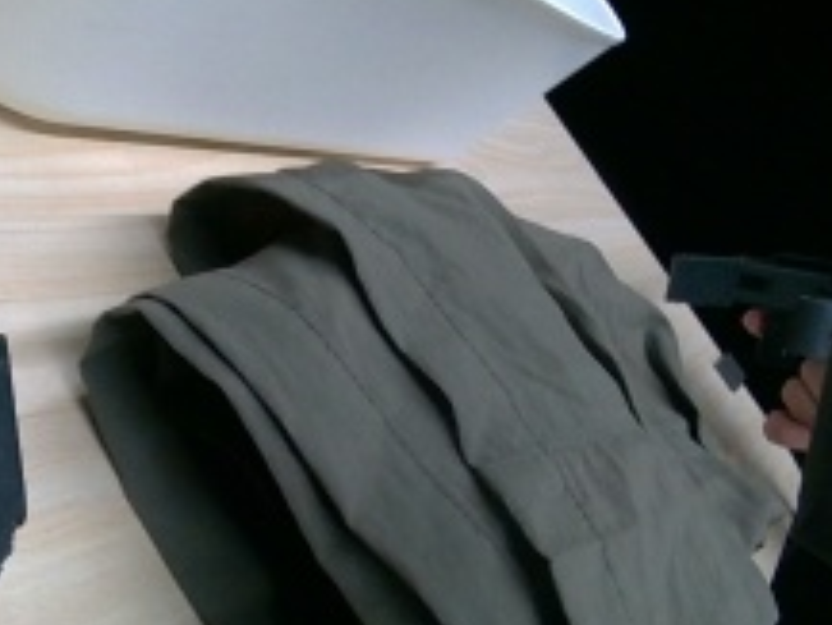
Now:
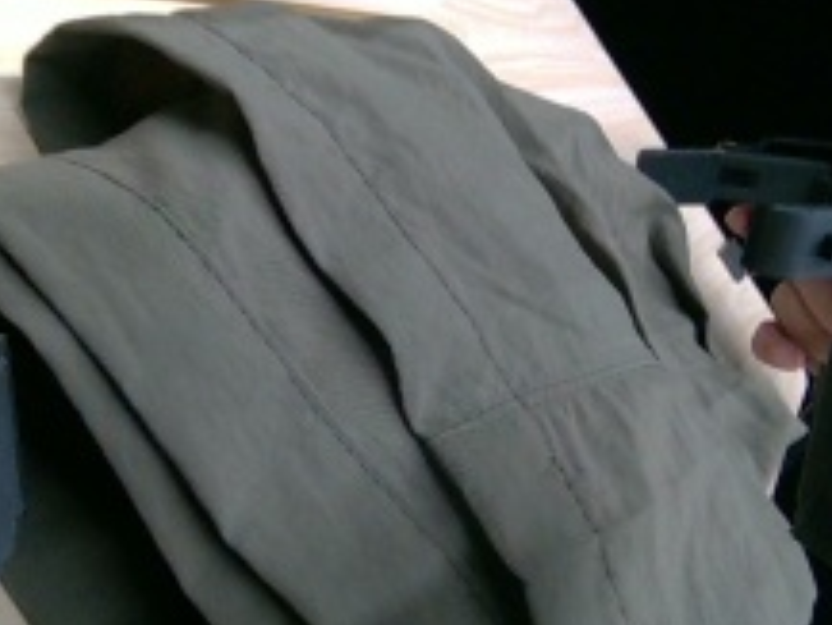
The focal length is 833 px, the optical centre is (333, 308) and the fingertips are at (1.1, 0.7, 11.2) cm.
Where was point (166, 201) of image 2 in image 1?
[298, 302]
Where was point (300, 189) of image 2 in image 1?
[385, 297]
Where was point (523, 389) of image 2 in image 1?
[544, 439]
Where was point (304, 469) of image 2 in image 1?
[397, 483]
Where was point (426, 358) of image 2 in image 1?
[475, 415]
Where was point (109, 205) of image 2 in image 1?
[262, 305]
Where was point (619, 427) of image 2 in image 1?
[614, 470]
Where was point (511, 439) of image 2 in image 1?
[536, 471]
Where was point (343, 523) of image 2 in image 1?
[424, 519]
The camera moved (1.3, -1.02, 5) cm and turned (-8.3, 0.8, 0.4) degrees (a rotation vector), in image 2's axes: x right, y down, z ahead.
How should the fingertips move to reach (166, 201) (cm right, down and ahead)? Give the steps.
Match in image 1: (298, 302)
Lens distortion: small
Corrected for the turn = (298, 302) rotated by (8.3, -0.8, -0.4) degrees = (285, 181)
Disparity in x = 285 - 166 = 119 px
Pixels from centre = 285 - 333 = -48 px
Depth = (focal length * move right - pixels from centre * move ahead) / disparity = (833 * 1.3 - (-48) * 5) / 119 = (1082.9 - (-240)) / 119 = 1322.9 / 119 = 11.1 cm
Right of the camera = (x - centre x) * depth / focal length = (166 - 333) * 11.1 / 833 = -2.2 cm
Down from the camera = (y - centre y) * depth / focal length = (201 - 308) * 11.1 / 833 = -1.4 cm
Offset = (right, down, depth) - fingertips = (-2.2, -1.4, 11.1) - (1.1, 0.7, 11.2) = (-3.3, -2.1, -0.1) cm
If I closed now, would that point be between the fingertips? no
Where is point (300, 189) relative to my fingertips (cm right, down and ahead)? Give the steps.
Match in image 1: (385, 297)
Lens distortion: small
Corrected for the turn = (385, 297) rotated by (8.3, -0.8, -0.4) degrees = (373, 175)
Disparity in x = 373 - 300 = 73 px
Pixels from centre = 373 - 333 = 40 px
Depth = (focal length * move right - pixels from centre * move ahead) / disparity = (833 * 1.3 - 40 * 5) / 73 = (1082.9 - 200) / 73 = 882.9 / 73 = 12.1 cm
Right of the camera = (x - centre x) * depth / focal length = (300 - 333) * 12.1 / 833 = -0.5 cm
Down from the camera = (y - centre y) * depth / focal length = (189 - 308) * 12.1 / 833 = -1.7 cm
Offset = (right, down, depth) - fingertips = (-0.5, -1.7, 12.1) - (1.1, 0.7, 11.2) = (-1.6, -2.4, 0.9) cm
If I closed now, would that point be between the fingertips? no
